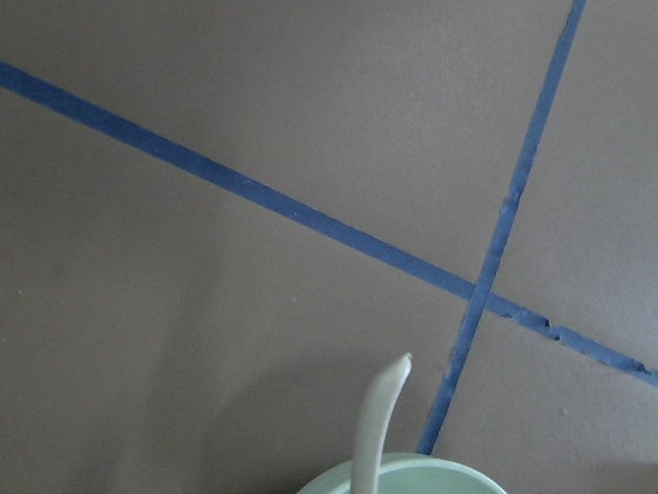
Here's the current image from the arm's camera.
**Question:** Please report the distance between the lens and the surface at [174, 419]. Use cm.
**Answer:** Roughly 24.5 cm.

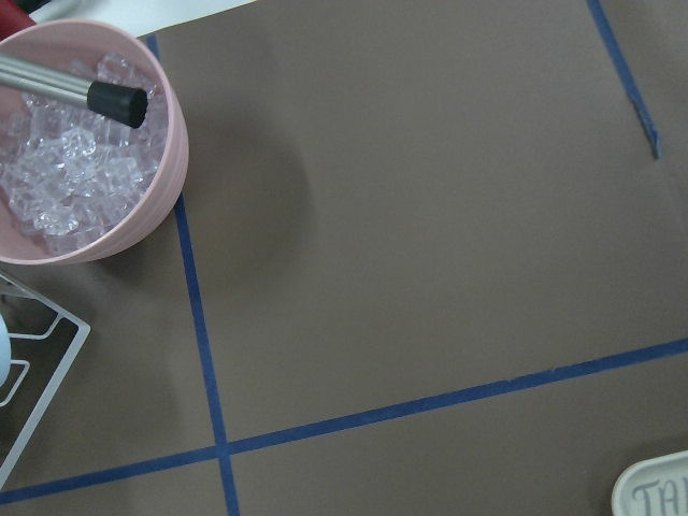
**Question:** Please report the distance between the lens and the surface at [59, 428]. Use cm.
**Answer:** Roughly 42.5 cm.

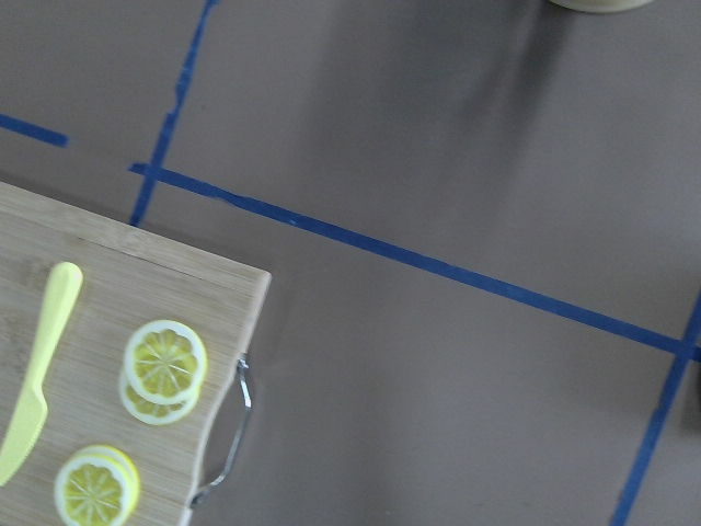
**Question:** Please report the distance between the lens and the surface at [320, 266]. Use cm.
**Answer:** Roughly 36.8 cm.

